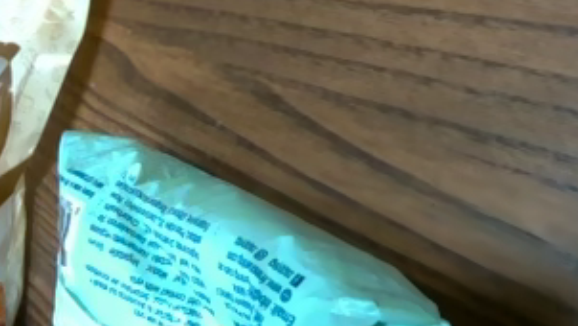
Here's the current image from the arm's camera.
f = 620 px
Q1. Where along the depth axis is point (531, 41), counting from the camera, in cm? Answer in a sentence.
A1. It's about 11.8 cm away.

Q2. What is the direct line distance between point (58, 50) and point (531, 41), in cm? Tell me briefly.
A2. roughly 14.3 cm

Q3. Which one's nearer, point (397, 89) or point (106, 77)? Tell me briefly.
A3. Point (397, 89).

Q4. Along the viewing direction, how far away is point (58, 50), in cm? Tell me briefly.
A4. Somewhere near 19.6 cm.

